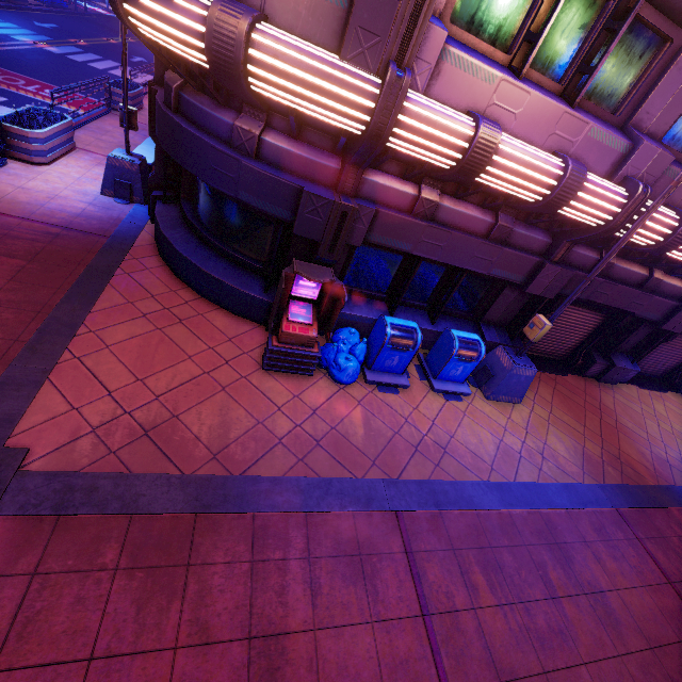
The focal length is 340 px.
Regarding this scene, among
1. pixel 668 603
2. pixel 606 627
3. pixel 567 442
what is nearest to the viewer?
pixel 606 627

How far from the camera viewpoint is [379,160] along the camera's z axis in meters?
5.59

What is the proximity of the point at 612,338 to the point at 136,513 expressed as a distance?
12611 mm

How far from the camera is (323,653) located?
3633 mm

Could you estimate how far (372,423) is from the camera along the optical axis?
6285mm

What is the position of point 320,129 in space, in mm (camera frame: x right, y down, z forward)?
(-338, -3436, 5539)

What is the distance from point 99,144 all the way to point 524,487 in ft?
51.3

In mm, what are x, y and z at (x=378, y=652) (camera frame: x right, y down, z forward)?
(422, 3474, 3801)

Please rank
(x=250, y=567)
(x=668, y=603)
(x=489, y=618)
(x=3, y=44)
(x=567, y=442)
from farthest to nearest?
1. (x=3, y=44)
2. (x=567, y=442)
3. (x=668, y=603)
4. (x=489, y=618)
5. (x=250, y=567)

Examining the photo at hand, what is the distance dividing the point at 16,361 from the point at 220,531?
3.80 m

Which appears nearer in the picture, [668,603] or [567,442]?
[668,603]

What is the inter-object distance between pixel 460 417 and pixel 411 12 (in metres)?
6.66

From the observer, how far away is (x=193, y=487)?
4402mm

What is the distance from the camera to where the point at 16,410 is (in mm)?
4367

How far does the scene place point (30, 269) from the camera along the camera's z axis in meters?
6.27

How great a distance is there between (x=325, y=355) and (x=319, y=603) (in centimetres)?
391

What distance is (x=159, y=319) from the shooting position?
6418 millimetres

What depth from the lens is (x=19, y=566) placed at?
11.0ft

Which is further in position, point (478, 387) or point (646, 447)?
point (646, 447)

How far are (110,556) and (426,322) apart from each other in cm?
716

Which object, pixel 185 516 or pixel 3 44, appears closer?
pixel 185 516

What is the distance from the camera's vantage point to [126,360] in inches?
216

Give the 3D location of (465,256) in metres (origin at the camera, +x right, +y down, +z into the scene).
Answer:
(2.58, -1.76, 7.08)
